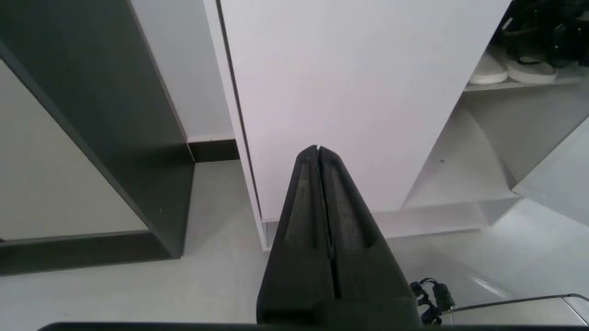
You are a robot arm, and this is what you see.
Judging by eye, the white cabinet door at (369,83) is 25.2cm from the camera.
From the viewpoint of this photo, the dark panel at (101,109) is 30.9cm away.
Straight-line distance, the pale floor at (212,267) to the spot at pixel (533,264): 52.8cm.
In this photo, of the spot at pixel (226,207) and the spot at pixel (34,214), the one closer to the camera is the spot at pixel (34,214).
Comparing how far the spot at pixel (351,135) and the pale floor at (212,267) are from the camera, the nearer is the spot at pixel (351,135).
